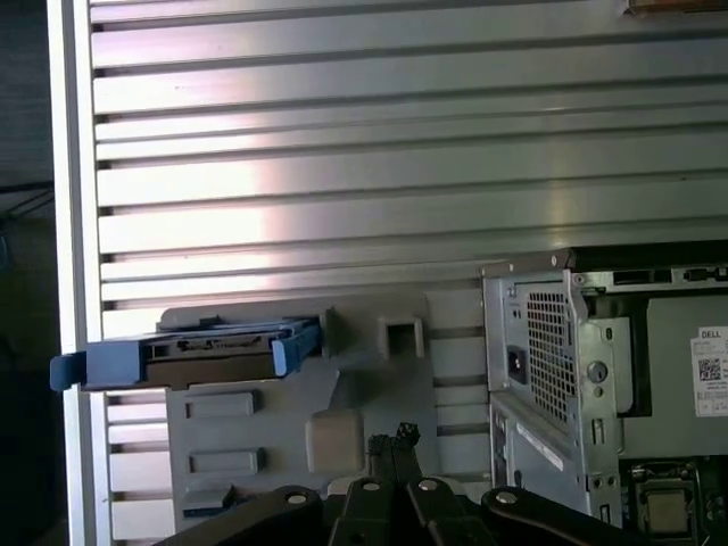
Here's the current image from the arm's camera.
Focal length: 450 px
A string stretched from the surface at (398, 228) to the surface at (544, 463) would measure 0.20 m.
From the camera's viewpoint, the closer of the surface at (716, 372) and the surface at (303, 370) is the surface at (716, 372).
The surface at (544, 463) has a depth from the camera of 0.25 m.
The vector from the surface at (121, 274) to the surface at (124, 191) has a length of 0.07 m.
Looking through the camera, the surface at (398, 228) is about 0.37 m away.
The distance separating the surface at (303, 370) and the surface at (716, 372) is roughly 0.27 m.
